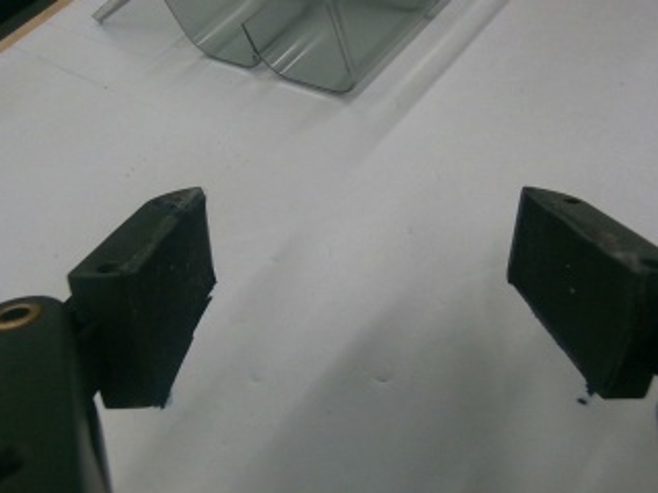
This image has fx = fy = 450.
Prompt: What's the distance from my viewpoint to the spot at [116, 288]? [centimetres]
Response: About 7.2 centimetres.

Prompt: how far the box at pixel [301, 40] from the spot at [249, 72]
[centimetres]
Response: About 3.0 centimetres.

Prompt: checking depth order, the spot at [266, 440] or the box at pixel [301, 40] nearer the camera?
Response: The spot at [266, 440].

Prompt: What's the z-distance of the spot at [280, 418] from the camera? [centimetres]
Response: About 11.9 centimetres.

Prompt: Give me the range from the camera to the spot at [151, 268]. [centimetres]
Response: About 7.9 centimetres.

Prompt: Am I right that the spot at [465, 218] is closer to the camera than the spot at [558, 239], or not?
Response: No.

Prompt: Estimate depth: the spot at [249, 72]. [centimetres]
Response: About 22.1 centimetres.

